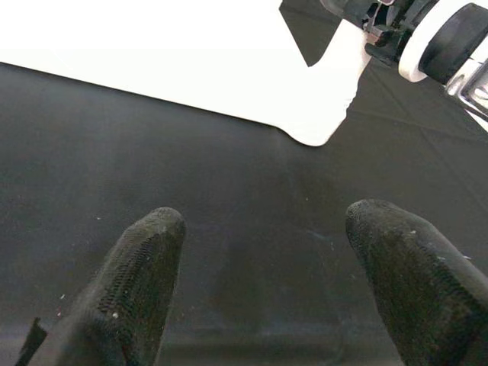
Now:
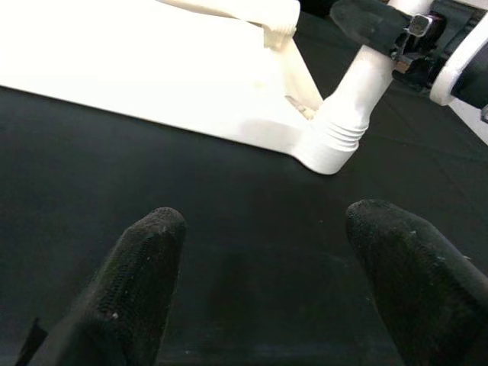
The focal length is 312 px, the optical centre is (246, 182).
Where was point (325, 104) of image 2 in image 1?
[311, 73]
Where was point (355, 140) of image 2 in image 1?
[343, 109]
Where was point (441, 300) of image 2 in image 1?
on the gripper
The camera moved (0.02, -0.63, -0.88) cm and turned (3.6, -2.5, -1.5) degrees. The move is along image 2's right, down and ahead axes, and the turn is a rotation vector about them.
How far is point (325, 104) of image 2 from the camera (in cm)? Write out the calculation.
Match in image 1: (311, 73)
Lens distortion: small
Corrected for the turn = (311, 73) rotated by (-3.6, 2.5, 1.5) degrees = (326, 95)
Shift in y = 95 - 104 = -9 px, too small to triangulate
Depth by eye ≈ 32.6 cm
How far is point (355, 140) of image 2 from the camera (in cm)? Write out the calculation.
Match in image 1: (343, 109)
Lens distortion: small
Corrected for the turn = (343, 109) rotated by (-3.6, 2.5, 1.5) degrees = (358, 131)
Shift in y = 131 - 140 = -9 px, too small to triangulate
Depth by eye ≈ 32.7 cm
